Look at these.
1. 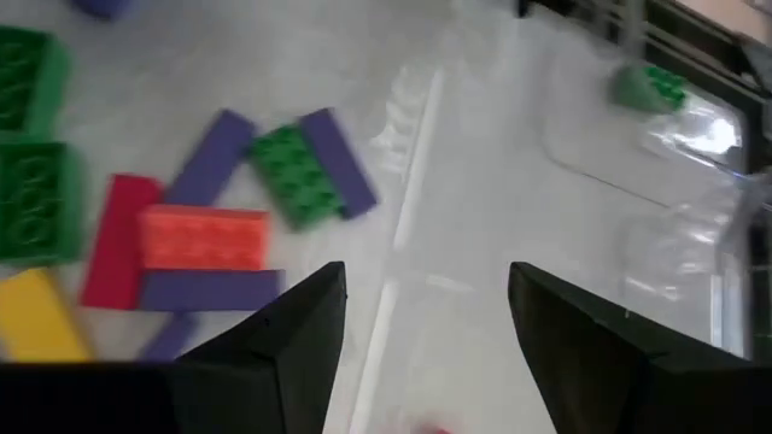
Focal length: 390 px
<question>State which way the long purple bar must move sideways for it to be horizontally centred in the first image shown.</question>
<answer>right</answer>
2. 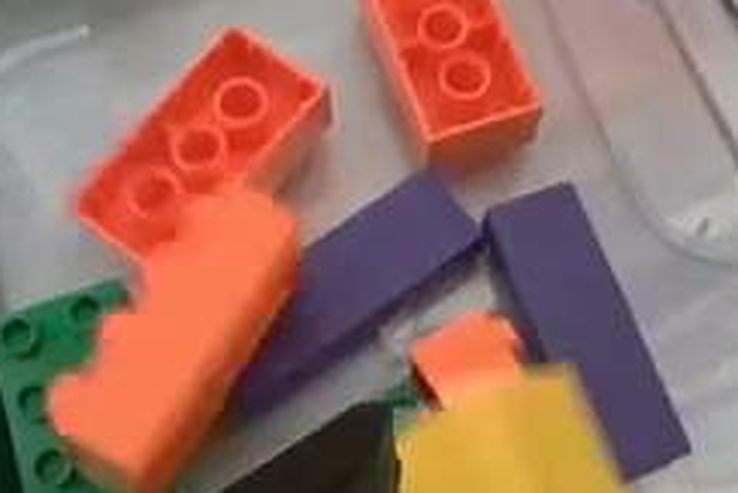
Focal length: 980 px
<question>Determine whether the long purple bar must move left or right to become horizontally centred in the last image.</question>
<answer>left</answer>
